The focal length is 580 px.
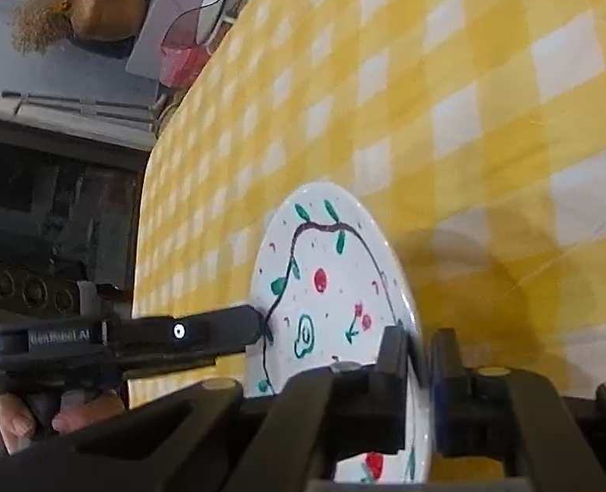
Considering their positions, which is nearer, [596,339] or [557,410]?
[557,410]

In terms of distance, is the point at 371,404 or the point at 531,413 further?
the point at 371,404

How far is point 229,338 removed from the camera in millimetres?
263

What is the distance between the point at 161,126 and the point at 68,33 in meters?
0.644

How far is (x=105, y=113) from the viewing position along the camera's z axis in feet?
8.673

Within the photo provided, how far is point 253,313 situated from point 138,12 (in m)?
2.462

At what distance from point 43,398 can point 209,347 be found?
12.3 cm

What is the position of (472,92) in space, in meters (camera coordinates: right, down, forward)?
(0.070, -0.065, 0.233)

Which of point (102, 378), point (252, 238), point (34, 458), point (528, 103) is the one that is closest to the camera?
point (34, 458)

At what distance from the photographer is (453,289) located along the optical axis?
22.9cm

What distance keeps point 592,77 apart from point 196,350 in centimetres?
20.0

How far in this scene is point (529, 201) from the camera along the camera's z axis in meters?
0.198

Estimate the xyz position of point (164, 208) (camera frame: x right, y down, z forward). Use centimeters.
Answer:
(-17.9, -4.5, 74.0)

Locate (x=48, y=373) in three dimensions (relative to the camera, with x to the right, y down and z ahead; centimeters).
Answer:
(-13.5, 6.6, 28.0)

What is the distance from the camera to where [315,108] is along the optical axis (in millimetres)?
371

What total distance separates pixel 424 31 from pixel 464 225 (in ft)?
0.354

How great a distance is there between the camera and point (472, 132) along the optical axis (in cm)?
23.0

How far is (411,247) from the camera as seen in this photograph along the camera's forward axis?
0.850ft

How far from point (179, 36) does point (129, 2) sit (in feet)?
2.571

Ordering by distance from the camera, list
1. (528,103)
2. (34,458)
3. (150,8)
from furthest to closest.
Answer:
(150,8), (528,103), (34,458)

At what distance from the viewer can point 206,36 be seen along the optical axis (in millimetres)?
1755

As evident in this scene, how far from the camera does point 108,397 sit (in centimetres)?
30.7

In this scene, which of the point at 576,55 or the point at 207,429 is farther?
the point at 576,55
